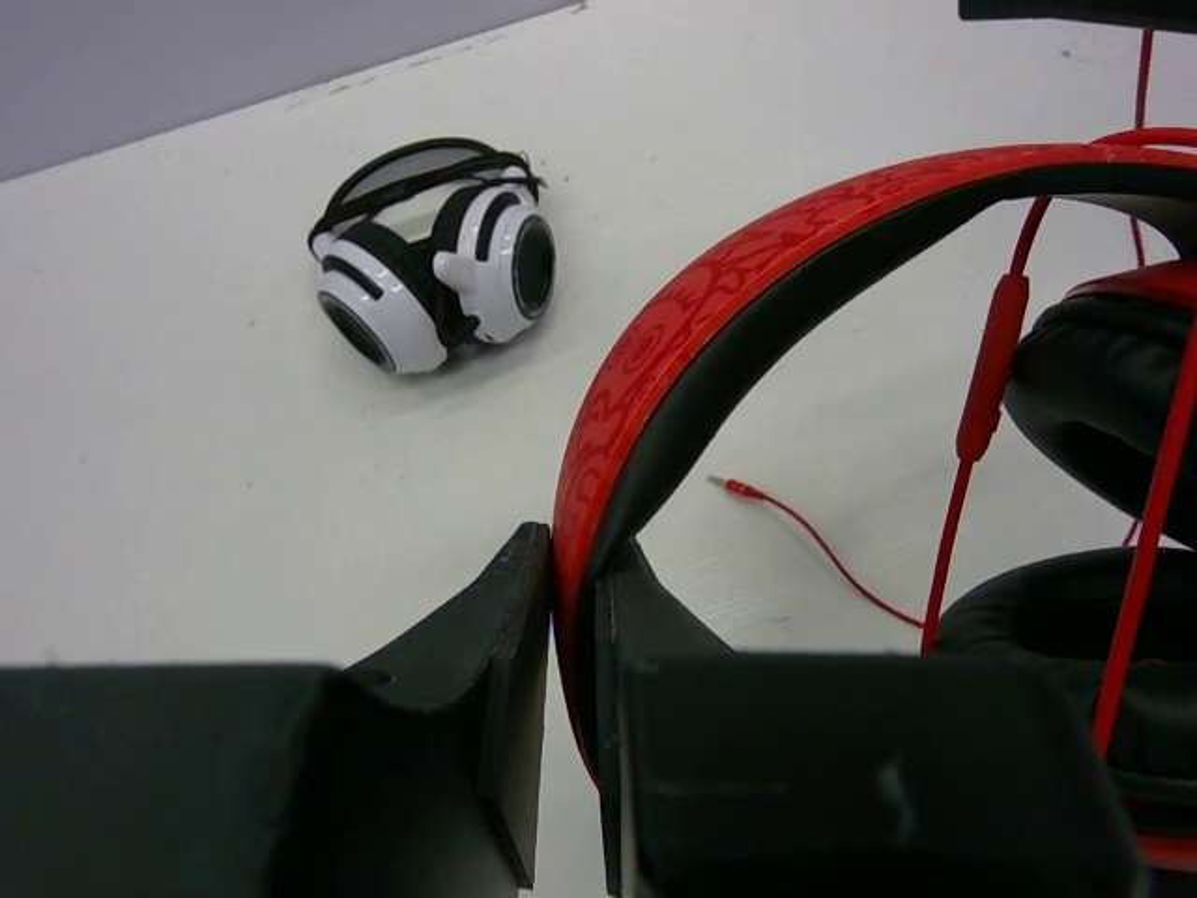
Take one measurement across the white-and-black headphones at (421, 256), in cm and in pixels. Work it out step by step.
Actual span ≈ 14.5 cm
Endpoints: (320, 278), (550, 230)
Span in pixels = sqrt((550 - 320)^2 + (278 - 230)^2) = 235 px
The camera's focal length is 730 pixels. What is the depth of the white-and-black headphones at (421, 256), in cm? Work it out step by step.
Depth = focal length * actual span / span in pixels = 730 * 14.5 / 235 = 45.0 cm
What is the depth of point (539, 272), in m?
0.468
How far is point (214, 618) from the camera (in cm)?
43.2
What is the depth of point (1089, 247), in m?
0.505
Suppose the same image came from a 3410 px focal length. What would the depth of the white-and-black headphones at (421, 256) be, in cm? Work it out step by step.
Depth = focal length * actual span / span in pixels = 3410 * 14.5 / 235 = 210.4 cm
